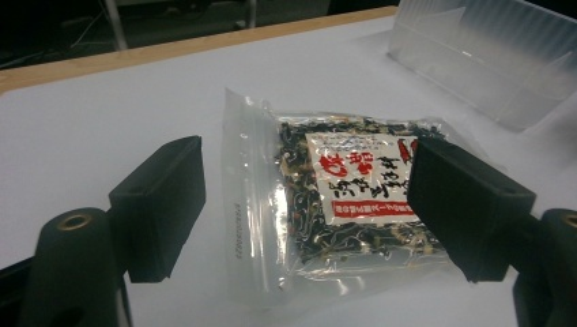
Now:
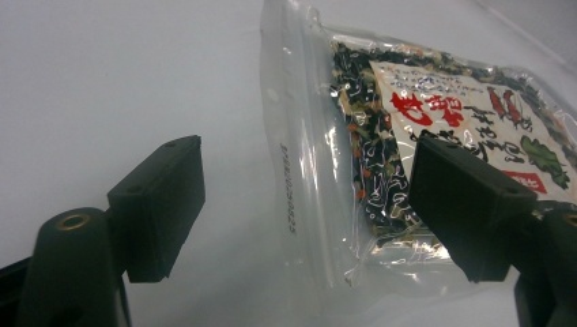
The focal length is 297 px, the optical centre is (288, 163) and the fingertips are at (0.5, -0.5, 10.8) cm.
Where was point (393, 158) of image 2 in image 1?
[316, 203]
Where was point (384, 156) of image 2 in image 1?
[309, 202]
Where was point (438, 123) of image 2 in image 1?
[353, 173]
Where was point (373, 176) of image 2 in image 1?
[301, 217]
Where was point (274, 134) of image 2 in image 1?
[229, 197]
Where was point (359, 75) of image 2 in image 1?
[296, 146]
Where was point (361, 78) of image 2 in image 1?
[297, 148]
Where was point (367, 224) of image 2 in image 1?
[295, 249]
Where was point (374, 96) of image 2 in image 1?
[306, 159]
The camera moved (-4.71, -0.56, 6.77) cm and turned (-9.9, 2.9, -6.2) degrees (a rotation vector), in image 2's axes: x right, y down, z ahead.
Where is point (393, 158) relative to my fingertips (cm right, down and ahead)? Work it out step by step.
Match in image 1: (316, 203)
Lens distortion: small
With the camera's turn undone = (316, 203) rotated by (9.9, -2.9, 6.2) degrees = (299, 153)
Disparity in x = 299 - 393 = -94 px
Pixels from centre = 299 - 288 = 11 px
Depth = (focal length * move right - pixels from centre * move ahead) / disparity = (297 * (-4.71) - 11 * 6.77) / (-94) = (-1398.87 - 74.47) / (-94) = -1473.34 / (-94) = 15.7 cm
Right of the camera = (x - centre x) * depth / focal length = (393 - 288) * 15.7 / 297 = 5.6 cm
Down from the camera = (y - centre y) * depth / focal length = (158 - 163) * 15.7 / 297 = -0.3 cm
Offset = (right, down, depth) - fingertips = (5.6, -0.3, 15.7) - (0.5, -0.5, 10.8) = (5.1, 0.2, 4.9) cm
Between the fingers? no
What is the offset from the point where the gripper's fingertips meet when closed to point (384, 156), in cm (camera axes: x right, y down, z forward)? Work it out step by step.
Match in image 1: (309, 202)
Lens distortion: small
With the camera's turn undone = (309, 202) rotated by (9.9, -2.9, 6.2) degrees = (292, 152)
Disparity in x = 292 - 384 = -92 px
Pixels from centre = 292 - 288 = 4 px
Depth = (focal length * move right - pixels from centre * move ahead) / disparity = (297 * (-4.71) - 4 * 6.77) / (-92) = (-1398.87 - 27.08) / (-92) = -1425.95 / (-92) = 15.5 cm
Right of the camera = (x - centre x) * depth / focal length = (384 - 288) * 15.5 / 297 = 5.0 cm
Down from the camera = (y - centre y) * depth / focal length = (156 - 163) * 15.5 / 297 = -0.4 cm
Offset = (right, down, depth) - fingertips = (5.0, -0.4, 15.5) - (0.5, -0.5, 10.8) = (4.5, 0.1, 4.7) cm
Between the fingers? no
